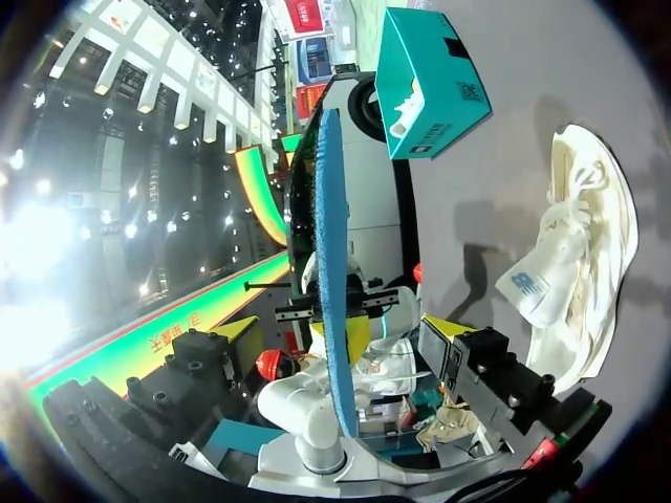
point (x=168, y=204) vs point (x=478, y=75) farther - point (x=168, y=204)
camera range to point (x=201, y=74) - 432 cm
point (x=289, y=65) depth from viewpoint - 589 cm
